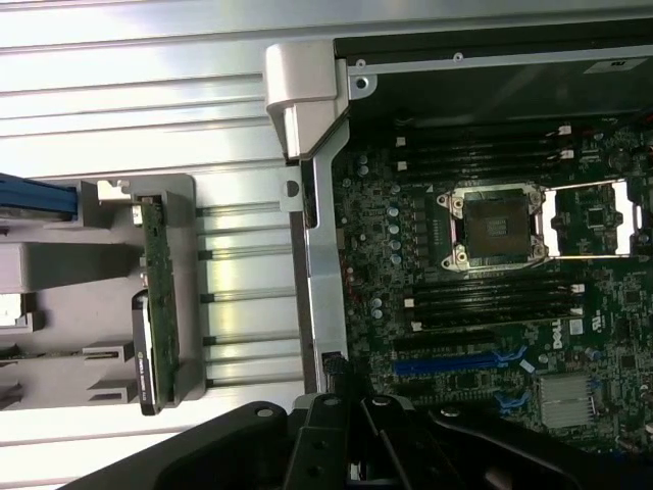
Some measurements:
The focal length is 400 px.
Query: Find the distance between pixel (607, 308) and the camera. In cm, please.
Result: 35.8 centimeters
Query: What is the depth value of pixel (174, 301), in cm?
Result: 34.7 centimeters
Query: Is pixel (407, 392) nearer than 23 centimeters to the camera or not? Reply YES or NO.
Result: NO
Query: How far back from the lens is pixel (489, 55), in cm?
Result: 20.3 centimeters
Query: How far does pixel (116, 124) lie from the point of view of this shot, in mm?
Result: 368 millimeters
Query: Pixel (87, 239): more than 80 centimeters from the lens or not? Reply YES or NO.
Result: NO
